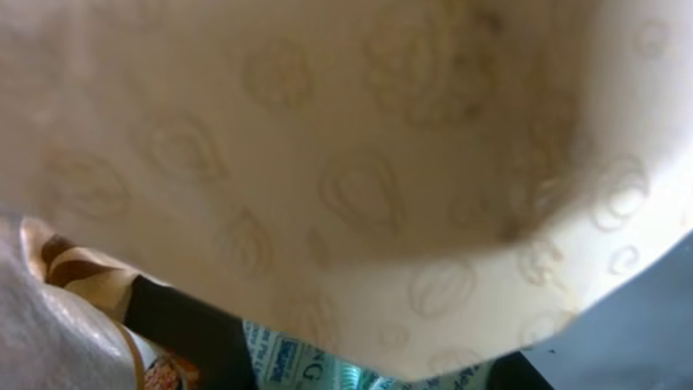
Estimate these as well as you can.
depth of the spot at pixel (576, 365)
11 cm

Determine the distance from the spot at pixel (576, 365) to the spot at pixel (625, 357).
1 cm

What is the distance between the camera and the spot at pixel (625, 357)?
10 cm

Does the spot at pixel (601, 360) sit beyond the 14 cm mark from the camera? Yes or no?
no

How far from the spot at pixel (672, 350) is the spot at pixel (579, 360)?
2 cm

What's the z-distance of the spot at pixel (663, 321) from the camera?
10 cm

Give me the range from the camera to the spot at pixel (579, 360).
11 cm

